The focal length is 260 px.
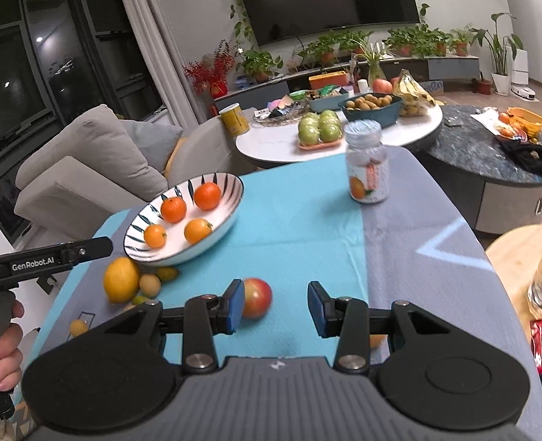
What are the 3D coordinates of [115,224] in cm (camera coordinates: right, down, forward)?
(-31.0, 0.6, 45.2)

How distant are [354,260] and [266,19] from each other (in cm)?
248.6

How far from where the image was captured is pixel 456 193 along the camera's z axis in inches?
25.06

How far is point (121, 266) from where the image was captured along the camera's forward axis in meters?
0.262

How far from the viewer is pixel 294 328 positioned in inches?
7.55

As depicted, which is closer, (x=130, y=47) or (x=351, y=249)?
(x=351, y=249)

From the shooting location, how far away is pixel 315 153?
26.11 inches

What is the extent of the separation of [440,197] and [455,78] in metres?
2.746

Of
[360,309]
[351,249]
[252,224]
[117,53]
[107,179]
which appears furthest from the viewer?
[117,53]

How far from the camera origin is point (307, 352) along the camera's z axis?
172 millimetres

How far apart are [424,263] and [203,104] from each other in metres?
2.553

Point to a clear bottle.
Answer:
(367, 165)

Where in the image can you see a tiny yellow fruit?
(79, 327)

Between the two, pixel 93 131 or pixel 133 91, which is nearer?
pixel 93 131

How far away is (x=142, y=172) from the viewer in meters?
0.650

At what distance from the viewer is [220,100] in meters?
2.193

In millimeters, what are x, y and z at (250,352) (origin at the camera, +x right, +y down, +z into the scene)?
(-17, 104, 185)

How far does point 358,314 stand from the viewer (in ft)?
0.269

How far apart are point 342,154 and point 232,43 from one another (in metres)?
2.293

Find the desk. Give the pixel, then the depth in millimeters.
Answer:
(308, 214), 297 millimeters
